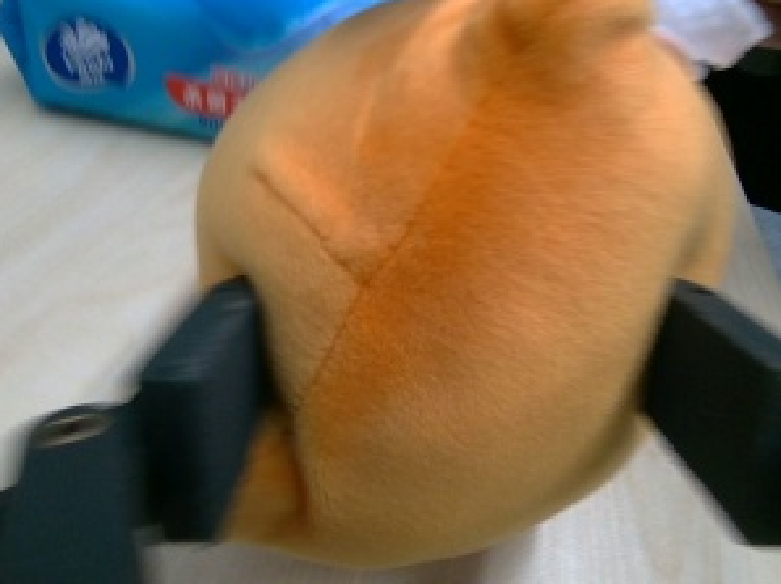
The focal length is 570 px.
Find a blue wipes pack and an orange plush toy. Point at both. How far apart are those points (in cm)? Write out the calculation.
Blue wipes pack: at (148, 37), depth ≈ 21.9 cm
Orange plush toy: at (467, 192), depth ≈ 7.6 cm
Difference across the image ≈ 13.4 cm
Depth difference = 21.9 - 7.6 = 14.3 cm
Distance = √(difference across the image² + depth difference²) = √(13.4² + 14.3²) = 19.6 cm
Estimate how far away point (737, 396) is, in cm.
7.3
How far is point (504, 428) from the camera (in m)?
0.077
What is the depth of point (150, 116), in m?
0.240
